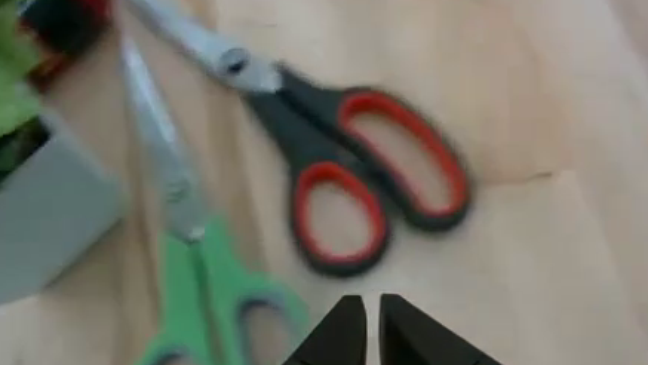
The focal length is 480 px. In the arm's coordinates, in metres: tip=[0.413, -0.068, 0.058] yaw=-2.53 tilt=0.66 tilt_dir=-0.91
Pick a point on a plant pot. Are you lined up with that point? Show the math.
Plant pot: pixel (12, 232)
Going straight down, the gripper lands at: (362, 340)
Offset right in the picture: about -0.108 m
Offset up in the picture: about 0.029 m
Picture right, in the arm's axes = (cos(yaw), sin(yaw)) = (cos(-2.53), sin(-2.53)) = (-0.819, -0.574)
Picture up, in the arm's axes = (-sin(yaw), cos(yaw)) = (0.574, -0.819)
Move = offset right * picture right + offset up * picture up = -0.108 * (-0.819, -0.574) + 0.029 * (0.574, -0.819) = (0.105, 0.038) m
Goal = tip + move = (0.413, -0.068) + (0.105, 0.038) = (0.518, -0.030) m
Distance to move = sqrt(0.105^2 + 0.038^2) = 0.112 m
Lined up (within 0.02 m)? 0.112 >= 0.02, so no
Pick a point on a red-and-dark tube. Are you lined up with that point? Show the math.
Red-and-dark tube: pixel (64, 0)
Going straight down, the gripper lands at: (362, 340)
Offset right in the picture: about -0.121 m
Offset up in the picture: about 0.135 m
Picture right, in the arm's axes = (cos(yaw), sin(yaw)) = (cos(-2.53), sin(-2.53)) = (-0.819, -0.574)
Picture up, in the arm's axes = (-sin(yaw), cos(yaw)) = (0.574, -0.819)
Move = offset right * picture right + offset up * picture up = -0.121 * (-0.819, -0.574) + 0.135 * (0.574, -0.819) = (0.177, -0.041) m
Goal = tip + move = (0.413, -0.068) + (0.177, -0.041) = (0.590, -0.109) m
Distance to move = sqrt(0.177^2 + (-0.041)^2) = 0.182 m
Lined up (within 0.02 m)? 0.182 >= 0.02, so no
